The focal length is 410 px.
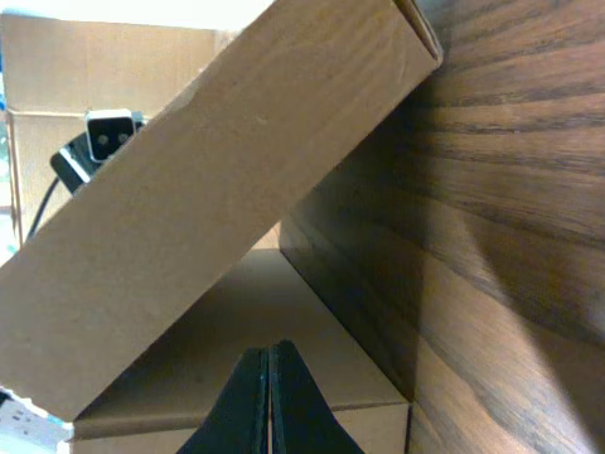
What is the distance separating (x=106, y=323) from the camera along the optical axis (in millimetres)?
93

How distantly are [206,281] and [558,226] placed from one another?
74 millimetres

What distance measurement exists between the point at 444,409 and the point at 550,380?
0.039 meters

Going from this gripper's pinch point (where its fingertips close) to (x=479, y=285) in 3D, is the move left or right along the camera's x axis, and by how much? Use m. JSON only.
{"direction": "right", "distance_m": 0.048}

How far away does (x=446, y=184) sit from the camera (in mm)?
108

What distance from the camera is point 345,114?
98 millimetres

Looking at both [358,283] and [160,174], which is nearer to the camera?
[160,174]

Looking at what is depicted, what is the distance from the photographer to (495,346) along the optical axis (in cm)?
9.2

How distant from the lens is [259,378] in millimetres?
73

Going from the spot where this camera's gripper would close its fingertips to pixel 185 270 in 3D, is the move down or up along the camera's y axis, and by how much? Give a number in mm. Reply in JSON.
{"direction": "up", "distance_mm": 24}

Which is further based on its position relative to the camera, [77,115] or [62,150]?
[77,115]

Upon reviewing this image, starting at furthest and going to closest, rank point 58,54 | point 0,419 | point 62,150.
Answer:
1. point 58,54
2. point 0,419
3. point 62,150

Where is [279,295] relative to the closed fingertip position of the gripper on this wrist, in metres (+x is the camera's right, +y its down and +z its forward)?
(-0.004, 0.001, 0.114)

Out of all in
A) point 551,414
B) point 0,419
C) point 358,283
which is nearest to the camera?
point 551,414

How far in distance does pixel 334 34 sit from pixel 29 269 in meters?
0.085

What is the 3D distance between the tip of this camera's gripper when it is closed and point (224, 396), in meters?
0.029

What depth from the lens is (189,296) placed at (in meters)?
0.098

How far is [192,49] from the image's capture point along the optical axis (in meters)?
0.943

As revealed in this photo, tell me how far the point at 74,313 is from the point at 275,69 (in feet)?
0.234

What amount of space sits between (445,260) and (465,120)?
0.035 m

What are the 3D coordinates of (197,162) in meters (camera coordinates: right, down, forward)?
(-0.024, -0.014, 0.090)

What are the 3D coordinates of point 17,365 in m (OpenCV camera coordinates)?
(-0.065, 0.032, 0.088)

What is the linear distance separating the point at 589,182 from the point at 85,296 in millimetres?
101

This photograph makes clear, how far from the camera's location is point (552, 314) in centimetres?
7.8

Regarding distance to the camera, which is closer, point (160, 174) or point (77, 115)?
point (160, 174)

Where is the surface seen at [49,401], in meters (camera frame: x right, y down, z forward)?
(-0.061, 0.042, 0.094)

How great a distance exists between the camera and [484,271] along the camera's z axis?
0.095 m
